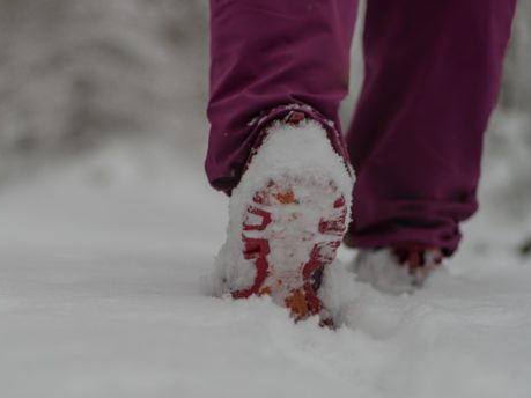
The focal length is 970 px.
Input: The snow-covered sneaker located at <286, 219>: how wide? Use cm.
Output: 10.4 centimeters
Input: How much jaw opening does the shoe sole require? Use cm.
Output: 8.5 centimeters
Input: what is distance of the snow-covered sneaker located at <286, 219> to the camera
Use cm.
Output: 85.0 centimeters
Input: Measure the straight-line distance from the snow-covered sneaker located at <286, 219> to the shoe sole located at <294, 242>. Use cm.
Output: 2.3 centimeters
